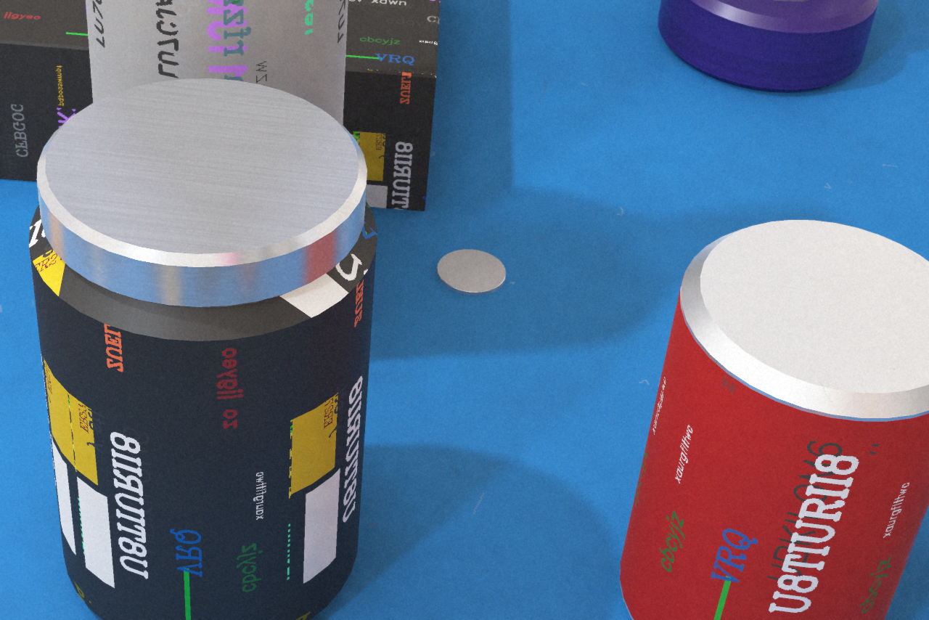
> For the jar at (205, 349) and the coin at (471, 272), which is farther from the camera? Format: JSON
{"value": "coin"}
> Based on this photo, what's the distance between the jar at (205, 349) and the coin at (471, 272)? Measure in centimetres. Format: JSON
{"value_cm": 21.6}
> For this image, is the camera closer to the surface at (568, 312) or not, when compared with the surface at (887, 407)? Format: JSON
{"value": false}
> Which is nearest the camera out of the surface at (54, 84) and the surface at (854, 439)? Format: JSON
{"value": "surface at (854, 439)"}
> The surface at (464, 505) is how far from the camera? Measure in centimetres. Format: JSON
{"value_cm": 47.2}
